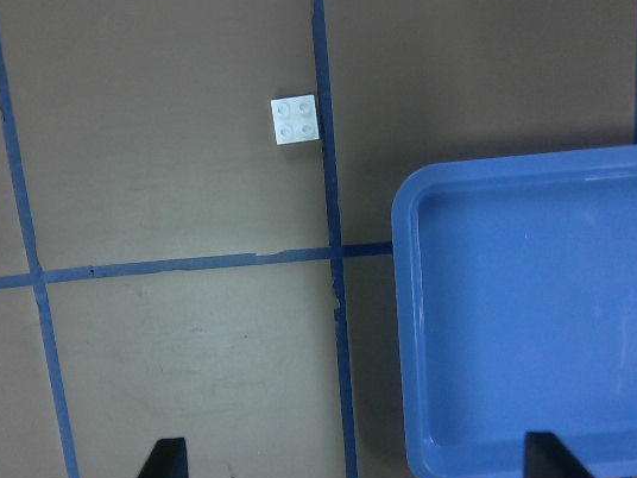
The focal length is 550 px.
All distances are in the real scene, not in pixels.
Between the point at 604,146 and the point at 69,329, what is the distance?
0.450 meters

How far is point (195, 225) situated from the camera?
1.425 ft

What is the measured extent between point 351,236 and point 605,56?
233mm

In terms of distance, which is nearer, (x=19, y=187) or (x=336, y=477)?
(x=19, y=187)

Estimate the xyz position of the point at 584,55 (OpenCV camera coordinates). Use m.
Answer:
(0.199, -0.137, 0.418)

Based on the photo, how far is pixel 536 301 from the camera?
451 mm

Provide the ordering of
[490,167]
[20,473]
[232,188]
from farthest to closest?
1. [20,473]
2. [232,188]
3. [490,167]

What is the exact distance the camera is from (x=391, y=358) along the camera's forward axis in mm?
459

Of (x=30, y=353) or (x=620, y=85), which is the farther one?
(x=30, y=353)

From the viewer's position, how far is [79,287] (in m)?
0.441

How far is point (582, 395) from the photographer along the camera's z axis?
0.467 metres

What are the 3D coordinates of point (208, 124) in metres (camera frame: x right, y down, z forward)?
(-0.084, -0.087, 0.420)

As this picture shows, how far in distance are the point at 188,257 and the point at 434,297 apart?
0.660 ft

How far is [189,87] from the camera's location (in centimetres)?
41.5

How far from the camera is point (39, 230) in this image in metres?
0.432

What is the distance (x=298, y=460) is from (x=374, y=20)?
0.363 metres

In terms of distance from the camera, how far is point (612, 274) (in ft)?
1.469

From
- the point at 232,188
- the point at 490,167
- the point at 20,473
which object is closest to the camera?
the point at 490,167

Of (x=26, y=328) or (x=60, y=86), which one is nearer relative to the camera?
(x=60, y=86)

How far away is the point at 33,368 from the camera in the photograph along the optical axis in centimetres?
45.3

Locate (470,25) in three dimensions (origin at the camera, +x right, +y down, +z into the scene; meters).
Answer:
(0.112, -0.158, 0.412)

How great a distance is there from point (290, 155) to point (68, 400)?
0.912 feet

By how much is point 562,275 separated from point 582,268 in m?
0.017
